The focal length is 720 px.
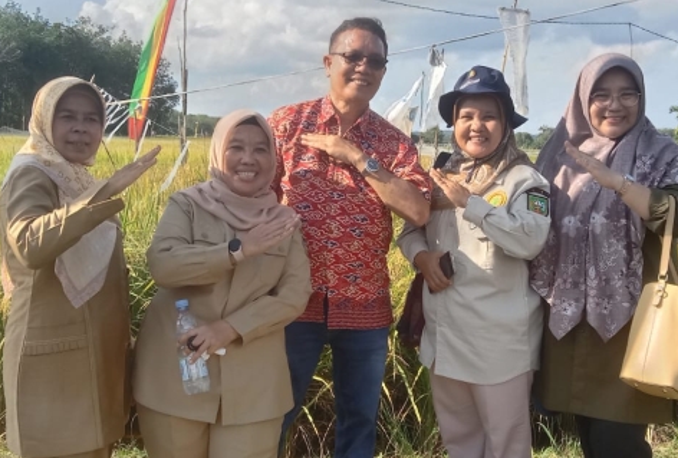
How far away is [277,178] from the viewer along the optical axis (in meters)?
2.64

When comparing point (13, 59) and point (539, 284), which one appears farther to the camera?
point (13, 59)

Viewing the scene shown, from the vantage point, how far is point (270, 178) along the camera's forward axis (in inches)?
89.4

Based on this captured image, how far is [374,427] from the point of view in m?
2.66

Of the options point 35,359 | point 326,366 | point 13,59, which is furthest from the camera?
point 13,59

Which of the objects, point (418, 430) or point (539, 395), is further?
point (418, 430)

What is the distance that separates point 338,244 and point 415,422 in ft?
4.88

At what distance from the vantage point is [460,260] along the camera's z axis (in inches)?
97.0

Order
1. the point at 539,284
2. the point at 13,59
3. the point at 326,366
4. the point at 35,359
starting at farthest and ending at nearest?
the point at 13,59 → the point at 326,366 → the point at 539,284 → the point at 35,359

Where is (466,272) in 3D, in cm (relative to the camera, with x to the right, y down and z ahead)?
(43, 15, 244)

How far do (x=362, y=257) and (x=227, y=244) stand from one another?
2.05 ft

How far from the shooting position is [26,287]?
6.81 feet

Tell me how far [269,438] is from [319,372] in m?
1.34

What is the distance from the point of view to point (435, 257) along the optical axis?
249 cm

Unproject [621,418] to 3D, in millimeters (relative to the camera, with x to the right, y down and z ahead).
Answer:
(911, 612, 2302)

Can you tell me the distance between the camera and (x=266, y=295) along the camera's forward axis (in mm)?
2221

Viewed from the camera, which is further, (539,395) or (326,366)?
(326,366)

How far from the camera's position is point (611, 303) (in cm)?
228

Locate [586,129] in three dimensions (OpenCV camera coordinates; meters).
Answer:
(0.84, -0.34, 2.42)

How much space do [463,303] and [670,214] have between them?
713 mm

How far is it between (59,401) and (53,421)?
6 cm

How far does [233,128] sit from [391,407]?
1.88 m

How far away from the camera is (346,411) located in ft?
8.76
